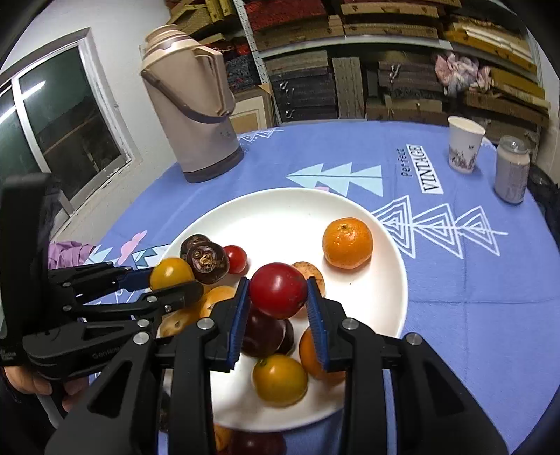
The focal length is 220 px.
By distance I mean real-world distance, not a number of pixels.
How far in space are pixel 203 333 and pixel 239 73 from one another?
1560mm

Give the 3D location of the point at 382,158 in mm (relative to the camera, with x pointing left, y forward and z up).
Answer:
(-189, 338, 129)

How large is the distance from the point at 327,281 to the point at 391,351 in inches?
5.19

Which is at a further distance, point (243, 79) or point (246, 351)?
point (243, 79)

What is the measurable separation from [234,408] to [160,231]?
0.323 m

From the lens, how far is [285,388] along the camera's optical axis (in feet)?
0.352

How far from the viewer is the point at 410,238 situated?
20.8 centimetres

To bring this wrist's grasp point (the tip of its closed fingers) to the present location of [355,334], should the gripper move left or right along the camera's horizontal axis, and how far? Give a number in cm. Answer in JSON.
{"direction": "right", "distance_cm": 2.8}

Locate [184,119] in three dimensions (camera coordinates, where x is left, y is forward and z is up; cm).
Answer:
(18.3, 35.9, 21.9)

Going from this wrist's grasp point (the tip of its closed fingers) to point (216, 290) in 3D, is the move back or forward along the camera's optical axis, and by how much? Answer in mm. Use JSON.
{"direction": "forward", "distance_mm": 43}

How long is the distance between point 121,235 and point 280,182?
36.1cm

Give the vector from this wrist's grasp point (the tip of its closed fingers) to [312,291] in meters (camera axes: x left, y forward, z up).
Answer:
(-0.017, -0.024, 0.006)

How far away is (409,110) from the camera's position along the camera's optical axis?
894mm

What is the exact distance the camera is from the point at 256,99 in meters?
1.146

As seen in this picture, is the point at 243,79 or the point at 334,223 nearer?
the point at 334,223

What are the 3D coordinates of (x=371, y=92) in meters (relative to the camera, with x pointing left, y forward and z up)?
(-0.708, 1.262, 1.033)

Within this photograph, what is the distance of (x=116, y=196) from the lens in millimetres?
1067

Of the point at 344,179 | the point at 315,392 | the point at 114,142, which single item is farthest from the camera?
the point at 114,142

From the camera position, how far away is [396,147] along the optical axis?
1.161 feet

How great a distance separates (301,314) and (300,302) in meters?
0.081

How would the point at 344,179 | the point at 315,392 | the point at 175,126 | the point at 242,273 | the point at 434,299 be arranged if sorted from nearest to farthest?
the point at 315,392
the point at 434,299
the point at 242,273
the point at 344,179
the point at 175,126

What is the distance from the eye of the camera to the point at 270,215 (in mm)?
271

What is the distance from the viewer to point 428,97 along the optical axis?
2.588 feet

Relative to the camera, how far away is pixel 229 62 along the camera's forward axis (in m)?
1.117

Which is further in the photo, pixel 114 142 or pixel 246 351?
pixel 114 142

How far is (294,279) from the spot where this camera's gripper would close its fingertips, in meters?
0.026

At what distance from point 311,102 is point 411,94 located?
0.614m
